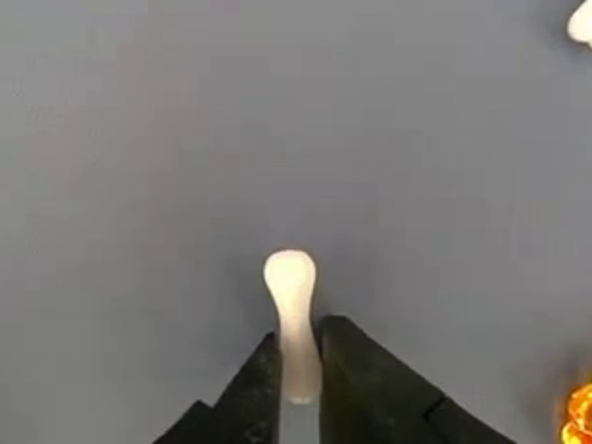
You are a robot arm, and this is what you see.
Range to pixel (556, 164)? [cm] 11.2 cm
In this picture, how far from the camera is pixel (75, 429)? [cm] 10.3 cm
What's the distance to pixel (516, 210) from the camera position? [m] 0.112 m
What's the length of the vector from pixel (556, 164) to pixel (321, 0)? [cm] 4.8 cm
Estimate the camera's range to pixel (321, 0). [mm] 104 mm
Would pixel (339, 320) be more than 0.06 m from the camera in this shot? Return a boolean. true
